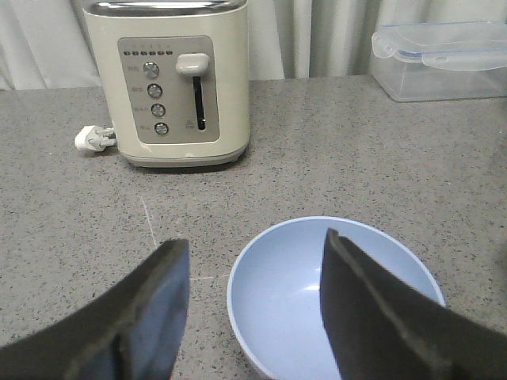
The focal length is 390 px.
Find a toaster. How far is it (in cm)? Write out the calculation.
Location: (171, 58)
Endpoints: (103, 85), (247, 81)
Span in the image = √((247 − 103)² + (85 − 81)²) = 144 px
Real span ≈ 13.9 cm
Depth = focal length × real span / span in the image = 390 × 13.9 / 144 = 37.6 cm
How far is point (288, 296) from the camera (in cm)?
29.6
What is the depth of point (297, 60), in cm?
63.9
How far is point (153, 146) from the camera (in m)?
0.405
